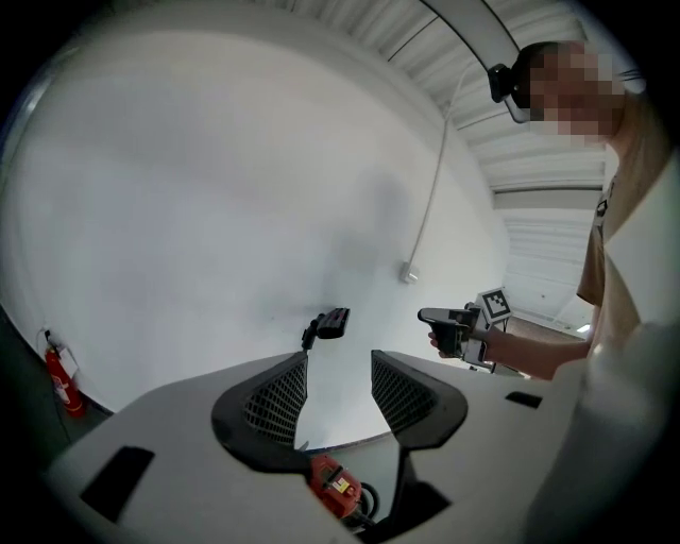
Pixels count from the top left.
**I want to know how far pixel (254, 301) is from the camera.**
50.5 centimeters

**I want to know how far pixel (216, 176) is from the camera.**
39.2 centimeters

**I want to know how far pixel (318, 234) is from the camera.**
56.3 centimeters

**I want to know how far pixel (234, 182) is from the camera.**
42.1 centimeters

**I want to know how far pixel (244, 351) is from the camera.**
50.8 centimeters

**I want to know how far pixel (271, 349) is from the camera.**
55.0 centimeters

